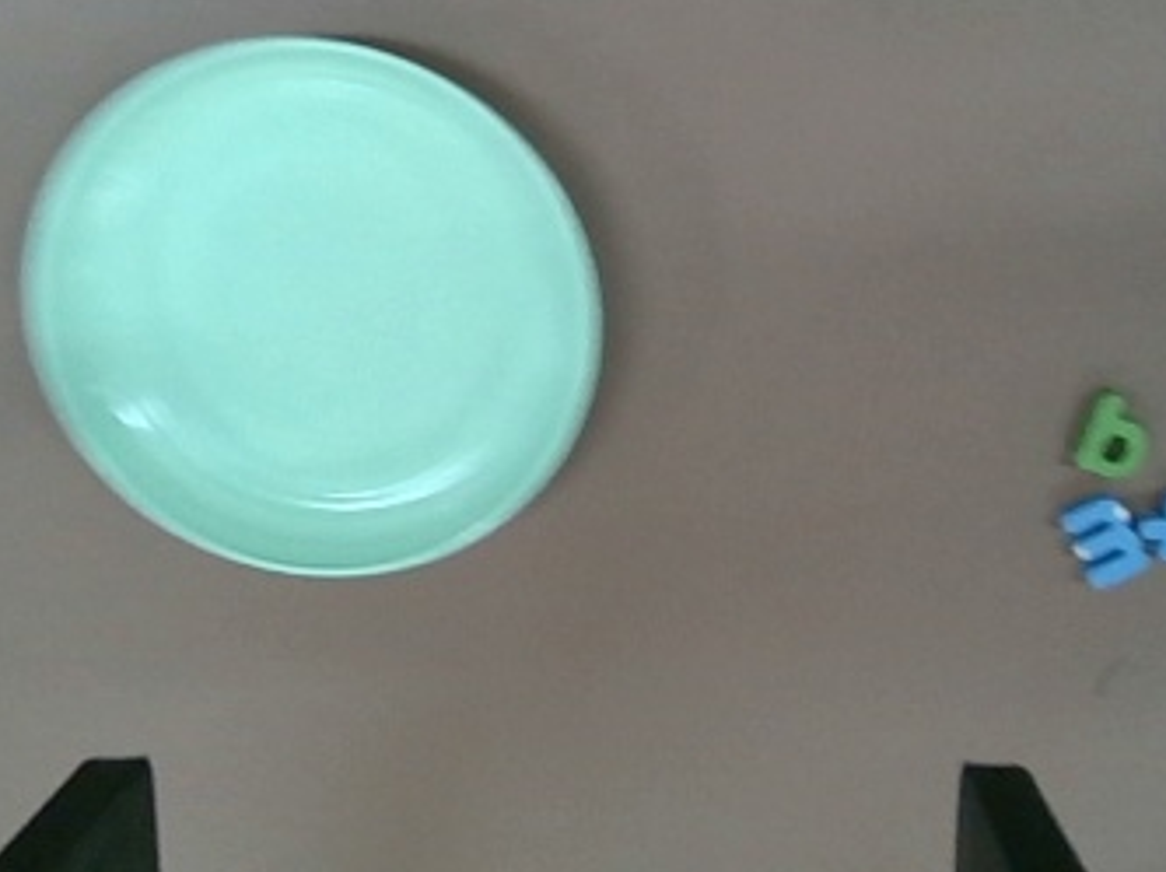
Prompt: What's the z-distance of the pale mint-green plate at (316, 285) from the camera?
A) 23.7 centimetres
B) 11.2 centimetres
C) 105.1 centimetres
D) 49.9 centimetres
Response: D)

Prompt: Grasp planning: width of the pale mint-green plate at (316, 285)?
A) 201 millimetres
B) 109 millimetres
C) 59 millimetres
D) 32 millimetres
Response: A)

